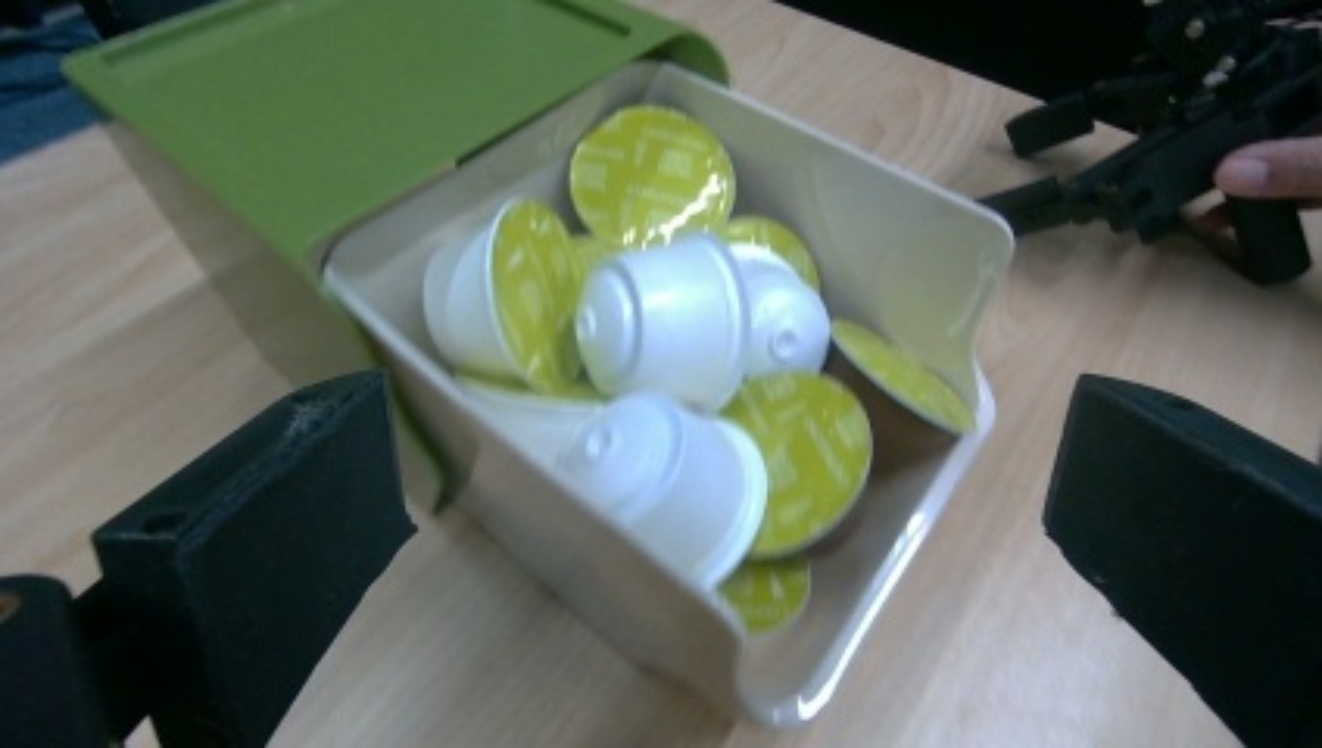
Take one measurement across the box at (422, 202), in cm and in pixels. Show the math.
Physical span ~ 27.6 cm
Edge pixels: (145, 35), (938, 513)
Span in pixels = sqrt((938 - 145)**2 + (513 - 35)**2) = 926 px
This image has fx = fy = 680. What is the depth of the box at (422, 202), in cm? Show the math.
Distance from the camera = focal length * physical span / span in pixels = 680 * 27.6 / 926 = 20.3 cm
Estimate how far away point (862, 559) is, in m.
0.188
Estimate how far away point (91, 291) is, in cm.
31.0
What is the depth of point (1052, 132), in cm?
37.2
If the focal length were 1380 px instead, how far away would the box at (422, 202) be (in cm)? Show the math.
Distance from the camera = focal length * physical span / span in pixels = 1380 * 27.6 / 926 = 41.1 cm
